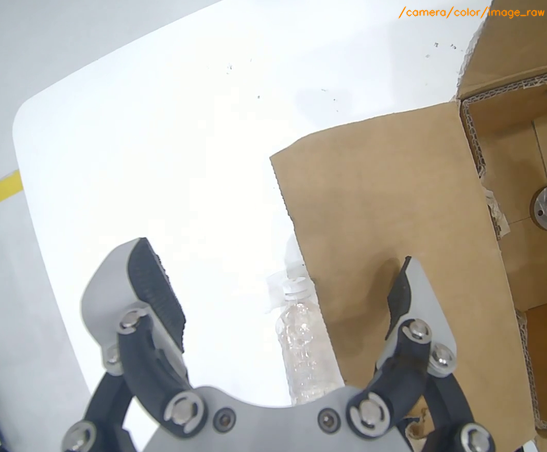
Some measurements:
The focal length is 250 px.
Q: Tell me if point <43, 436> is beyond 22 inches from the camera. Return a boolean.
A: True
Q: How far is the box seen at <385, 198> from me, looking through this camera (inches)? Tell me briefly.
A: 5.2 inches.
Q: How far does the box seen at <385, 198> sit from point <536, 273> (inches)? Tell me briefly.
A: Roughly 12.0 inches in a straight line.
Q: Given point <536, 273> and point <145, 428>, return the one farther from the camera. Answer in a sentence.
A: Point <145, 428> is further away.
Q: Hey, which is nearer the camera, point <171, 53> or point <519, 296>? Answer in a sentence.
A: The closer one is point <519, 296>.
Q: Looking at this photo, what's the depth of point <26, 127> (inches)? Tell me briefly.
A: Roughly 14.8 inches.
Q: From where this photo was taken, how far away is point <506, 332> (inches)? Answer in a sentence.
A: I'd estimate 5.2 inches.
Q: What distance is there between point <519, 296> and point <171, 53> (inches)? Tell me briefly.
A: ~21.5 inches
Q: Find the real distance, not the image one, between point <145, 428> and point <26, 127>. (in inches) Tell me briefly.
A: Looks like 19.9 inches.
